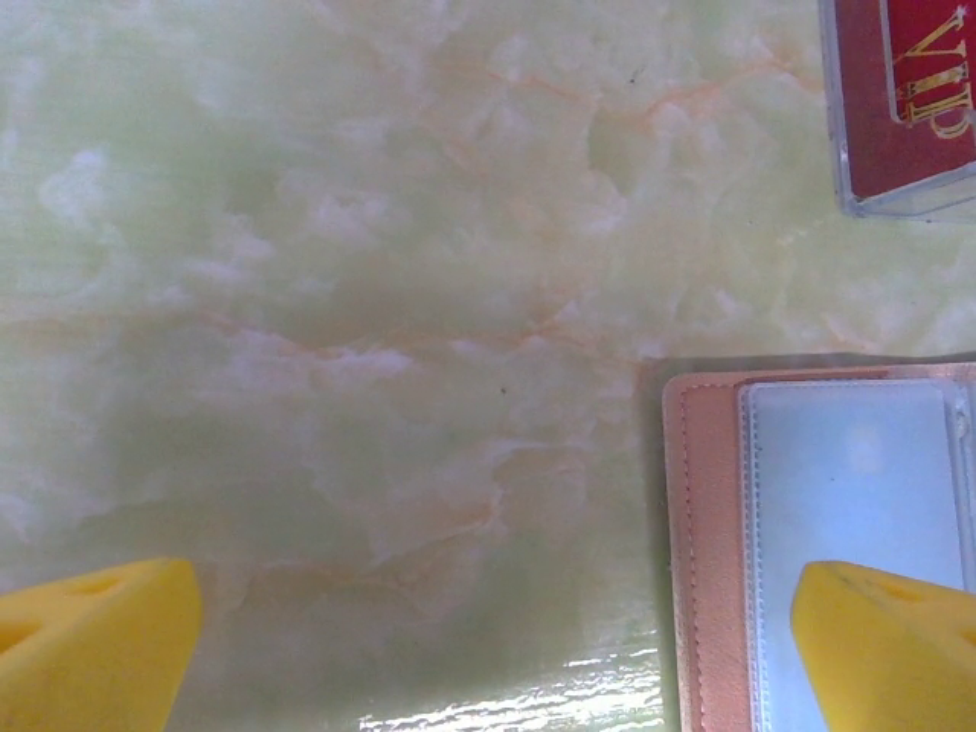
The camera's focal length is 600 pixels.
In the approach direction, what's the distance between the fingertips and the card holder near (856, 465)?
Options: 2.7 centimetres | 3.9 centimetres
3.9 centimetres
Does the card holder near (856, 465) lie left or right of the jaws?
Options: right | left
right
